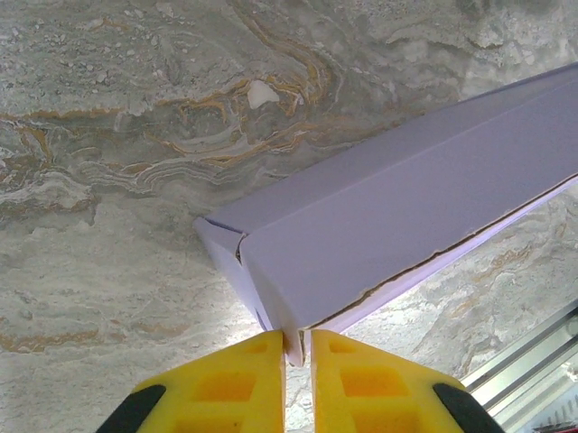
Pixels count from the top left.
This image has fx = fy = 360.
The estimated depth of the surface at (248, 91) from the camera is 0.237 m.
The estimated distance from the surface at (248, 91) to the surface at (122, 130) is 0.083 m.
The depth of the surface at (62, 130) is 0.202 m.
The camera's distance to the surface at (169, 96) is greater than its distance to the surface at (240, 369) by 0.149 m.
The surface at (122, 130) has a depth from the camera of 0.213 m.
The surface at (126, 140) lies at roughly 0.214 m from the camera.
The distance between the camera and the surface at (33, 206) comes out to 0.201 m.
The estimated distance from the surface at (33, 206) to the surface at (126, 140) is 0.064 m.
